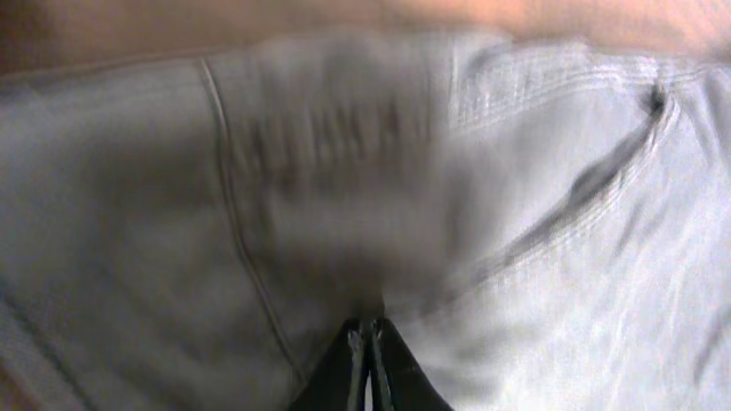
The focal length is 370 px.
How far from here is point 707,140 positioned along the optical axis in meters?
0.209

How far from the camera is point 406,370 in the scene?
0.065m

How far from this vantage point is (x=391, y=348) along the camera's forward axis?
74 millimetres
